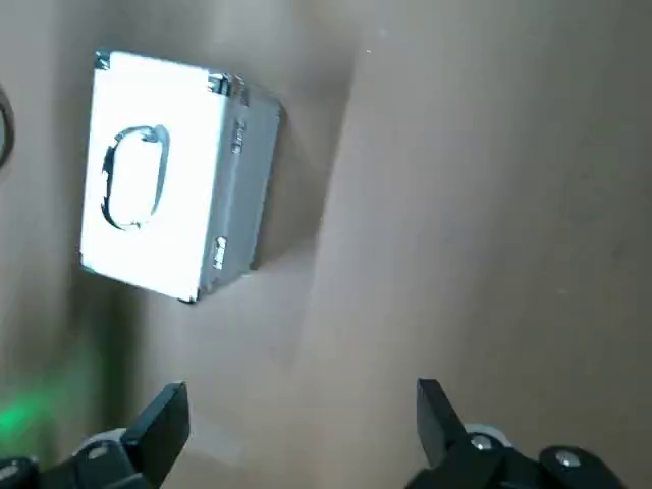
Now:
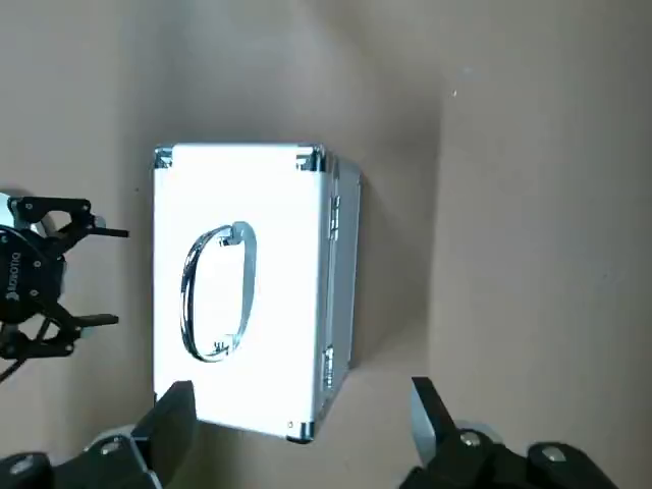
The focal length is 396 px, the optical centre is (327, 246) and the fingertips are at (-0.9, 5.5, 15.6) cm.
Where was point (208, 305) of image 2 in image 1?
[128, 187]
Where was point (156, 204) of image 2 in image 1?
[94, 100]
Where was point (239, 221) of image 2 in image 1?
[159, 125]
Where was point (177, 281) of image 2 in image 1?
[101, 162]
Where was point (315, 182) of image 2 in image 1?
[218, 103]
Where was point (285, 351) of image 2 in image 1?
[183, 233]
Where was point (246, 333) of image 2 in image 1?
[155, 214]
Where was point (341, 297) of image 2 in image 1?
[244, 205]
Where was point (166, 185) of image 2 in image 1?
[104, 85]
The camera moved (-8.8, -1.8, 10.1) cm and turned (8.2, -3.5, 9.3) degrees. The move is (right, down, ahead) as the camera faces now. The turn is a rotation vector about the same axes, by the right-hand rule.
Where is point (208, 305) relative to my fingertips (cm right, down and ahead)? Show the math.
Same point in image 1: (128, 187)
Lens distortion: small
With the camera's turn undone = (128, 187) rotated by (-8.2, 3.5, -9.3) degrees = (156, 275)
Disparity in x = 156 - 208 = -52 px
Pixels from centre = 156 - 327 = -171 px
Depth = (focal length × move right - pixels from centre × move ahead) / disparity = (396 × (-8.8) - (-171) × 10.1) / (-52) = (-3484.8 - (-1727.1)) / (-52) = -1757.7 / (-52) = 33.8 cm
Right of the camera = (x - centre x) × depth / focal length = (208 - 327) × 33.8 / 396 = -10.2 cm
Down from the camera = (y - centre y) × depth / focal length = (305 - 246) × 33.8 / 396 = 5.0 cm
Offset = (right, down, depth) - fingertips = (-10.2, 5.0, 33.8) - (-0.9, 5.5, 15.6) = (-9.3, -0.5, 18.2) cm
Between the fingers? no
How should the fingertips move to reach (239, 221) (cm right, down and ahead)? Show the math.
Same point in image 1: (159, 125)
Lens distortion: small
With the camera's turn undone = (159, 125) rotated by (-8.2, 3.5, -9.3) degrees = (179, 212)
Disparity in x = 179 - 239 = -60 px
Pixels from centre = 179 - 327 = -148 px
Depth = (focal length × move right - pixels from centre × move ahead) / disparity = (396 × (-8.8) - (-148) × 10.1) / (-60) = (-3484.8 - (-1494.8)) / (-60) = -1990 / (-60) = 33.2 cm
Right of the camera = (x - centre x) × depth / focal length = (239 - 327) × 33.2 / 396 = -7.4 cm
Down from the camera = (y - centre y) × depth / focal length = (221 - 246) × 33.2 / 396 = -2.1 cm
Offset = (right, down, depth) - fingertips = (-7.4, -2.1, 33.2) - (-0.9, 5.5, 15.6) = (-6.5, -7.6, 17.6) cm
Between the fingers? no
